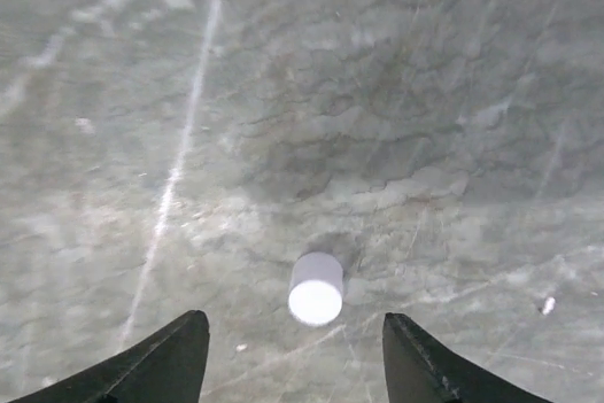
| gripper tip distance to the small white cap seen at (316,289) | 1.3 in |
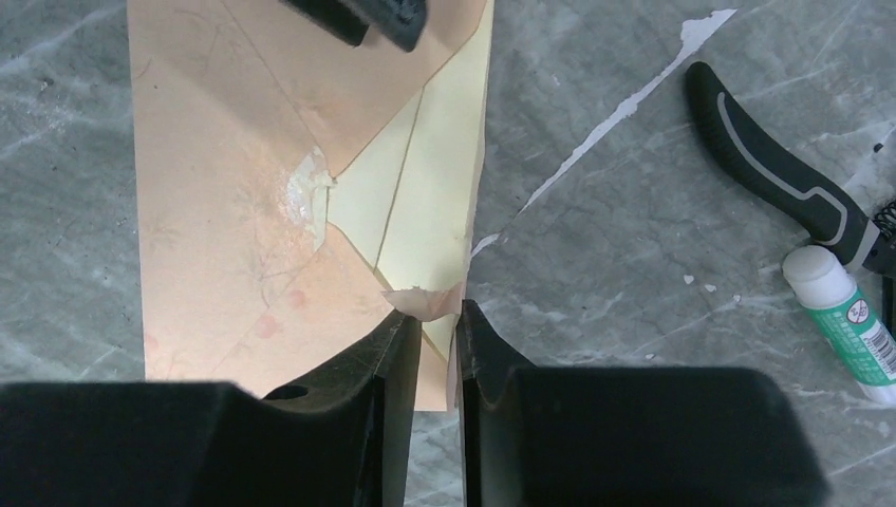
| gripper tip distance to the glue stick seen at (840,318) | 6.1 in |
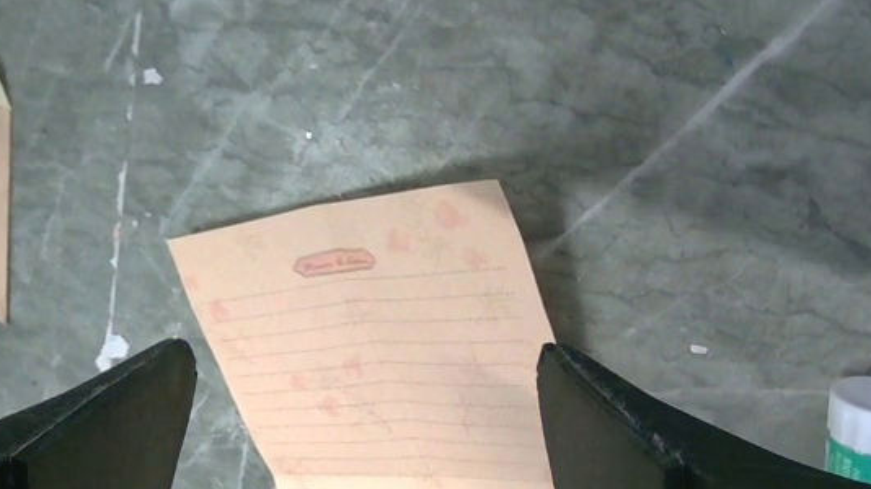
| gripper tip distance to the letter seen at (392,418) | 4.4 in |
